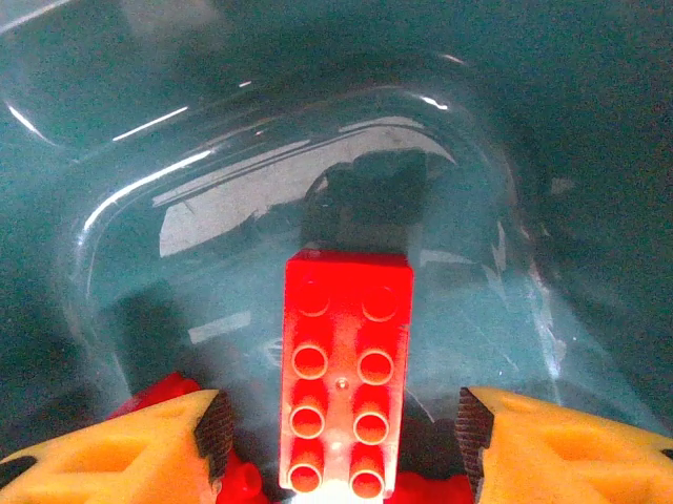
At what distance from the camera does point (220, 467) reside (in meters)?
0.086

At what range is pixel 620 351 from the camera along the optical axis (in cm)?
10.4

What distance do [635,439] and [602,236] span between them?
0.048 metres

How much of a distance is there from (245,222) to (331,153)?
31mm

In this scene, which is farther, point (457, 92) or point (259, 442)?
point (259, 442)

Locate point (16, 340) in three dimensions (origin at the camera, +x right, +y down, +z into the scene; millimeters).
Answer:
(-78, 22, 98)

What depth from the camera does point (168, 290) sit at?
0.121 m

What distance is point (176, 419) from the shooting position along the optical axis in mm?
75

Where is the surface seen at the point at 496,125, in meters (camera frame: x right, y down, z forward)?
(0.039, -0.032, 0.103)

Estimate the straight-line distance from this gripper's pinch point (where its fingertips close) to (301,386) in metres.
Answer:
0.014

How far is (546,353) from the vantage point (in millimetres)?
116

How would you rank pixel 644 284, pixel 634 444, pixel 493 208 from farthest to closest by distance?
1. pixel 493 208
2. pixel 644 284
3. pixel 634 444

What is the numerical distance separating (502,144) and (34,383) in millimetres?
133

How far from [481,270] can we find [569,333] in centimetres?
3.1

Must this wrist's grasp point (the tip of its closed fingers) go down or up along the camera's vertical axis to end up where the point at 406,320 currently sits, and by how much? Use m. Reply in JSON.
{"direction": "up", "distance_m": 0.019}

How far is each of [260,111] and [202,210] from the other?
32 mm

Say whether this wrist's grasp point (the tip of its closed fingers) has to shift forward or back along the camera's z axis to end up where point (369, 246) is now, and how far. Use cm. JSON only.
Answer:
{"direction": "forward", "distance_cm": 2.1}

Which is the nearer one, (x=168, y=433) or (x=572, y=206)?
(x=168, y=433)

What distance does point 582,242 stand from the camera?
10.2cm

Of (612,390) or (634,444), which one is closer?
(634,444)

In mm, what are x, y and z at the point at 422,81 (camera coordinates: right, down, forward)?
(20, -42, 100)

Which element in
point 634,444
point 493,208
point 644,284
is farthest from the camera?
point 493,208

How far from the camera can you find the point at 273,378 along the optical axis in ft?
0.406

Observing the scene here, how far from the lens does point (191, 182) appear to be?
0.113 metres

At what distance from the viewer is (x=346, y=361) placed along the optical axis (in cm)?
10.0

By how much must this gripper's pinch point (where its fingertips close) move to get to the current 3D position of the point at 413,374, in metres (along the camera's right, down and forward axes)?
(0.021, 0.000, 0.027)

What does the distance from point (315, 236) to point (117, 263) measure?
5.8 centimetres
